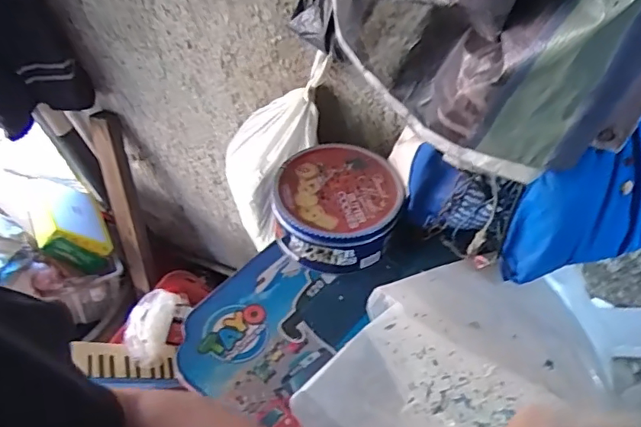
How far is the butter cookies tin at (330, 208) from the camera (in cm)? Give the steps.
Opposite edges: (271, 205), (403, 205)
Actual size ≈ 19.6 cm
Size in pixels = 403 - 271 = 132 px
Focal length ≈ 510 px
Depth = focal length × actual size / size in pixels = 510 × 19.6 / 132 = 75.7 cm
